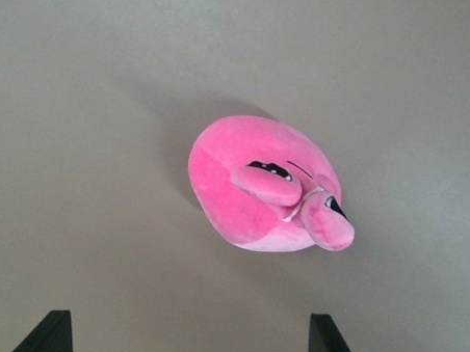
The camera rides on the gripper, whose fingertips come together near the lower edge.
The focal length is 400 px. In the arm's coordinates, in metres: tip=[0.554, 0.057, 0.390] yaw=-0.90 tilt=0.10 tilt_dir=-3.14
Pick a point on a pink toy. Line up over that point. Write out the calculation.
Pink toy: pixel (265, 184)
Spot straight below the gripper: (222, 202)
Offset right in the image ≈ 0.041 m
Offset up in the image ≈ 0.031 m
Image right, in the arm's axes = (cos(yaw), sin(yaw)) = (cos(-0.90), sin(-0.90)) = (0.622, -0.783)
Image up, in the arm's axes = (-sin(yaw), cos(yaw)) = (0.783, 0.622)
Move = offset right * image right + offset up * image up = 0.041 * (0.622, -0.783) + 0.031 * (0.783, 0.622) = (0.050, -0.013) m
Goal = tip + move = (0.554, 0.057) + (0.050, -0.013) = (0.604, 0.044) m
Length of the move = sqrt(0.050^2 + (-0.013)^2) = 0.052 m
Lined up before moving (within 0.02 m)? 0.052 >= 0.02, so no
